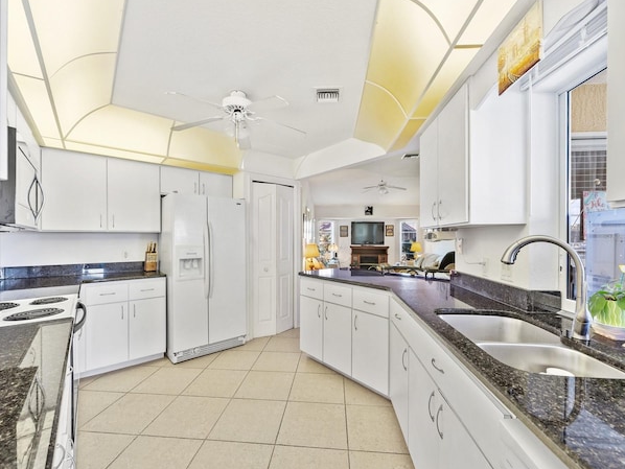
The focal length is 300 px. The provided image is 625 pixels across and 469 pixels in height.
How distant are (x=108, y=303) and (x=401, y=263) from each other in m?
6.73

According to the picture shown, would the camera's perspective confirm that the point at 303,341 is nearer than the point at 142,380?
No

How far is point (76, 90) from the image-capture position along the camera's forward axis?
2.27 meters

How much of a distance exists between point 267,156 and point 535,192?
3.05 m

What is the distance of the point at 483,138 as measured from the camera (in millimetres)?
1746

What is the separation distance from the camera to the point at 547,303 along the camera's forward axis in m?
1.58

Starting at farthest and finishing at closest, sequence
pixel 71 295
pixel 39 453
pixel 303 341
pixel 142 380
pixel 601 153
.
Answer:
pixel 303 341 → pixel 142 380 → pixel 71 295 → pixel 601 153 → pixel 39 453

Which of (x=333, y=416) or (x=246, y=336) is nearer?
(x=333, y=416)

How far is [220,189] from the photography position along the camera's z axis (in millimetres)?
3853

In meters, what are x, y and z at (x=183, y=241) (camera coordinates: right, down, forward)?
(-1.36, 0.08, 3.12)

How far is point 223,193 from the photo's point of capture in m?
3.88

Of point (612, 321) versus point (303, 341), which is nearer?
point (612, 321)

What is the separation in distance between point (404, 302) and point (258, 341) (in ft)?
8.02

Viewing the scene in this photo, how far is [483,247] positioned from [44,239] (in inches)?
158

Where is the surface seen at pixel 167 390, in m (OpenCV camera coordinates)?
(-1.24, 1.33, 2.52)

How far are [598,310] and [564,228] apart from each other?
58 centimetres

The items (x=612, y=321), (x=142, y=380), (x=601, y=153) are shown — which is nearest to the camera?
(x=612, y=321)

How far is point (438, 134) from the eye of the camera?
2.16 meters

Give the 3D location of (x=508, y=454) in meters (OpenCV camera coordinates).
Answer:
(0.48, 0.55, 0.74)

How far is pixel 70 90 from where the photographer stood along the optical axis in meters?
2.22

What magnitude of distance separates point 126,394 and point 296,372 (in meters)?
1.45

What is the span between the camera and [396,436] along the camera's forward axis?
196 centimetres

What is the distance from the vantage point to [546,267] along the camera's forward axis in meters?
1.63
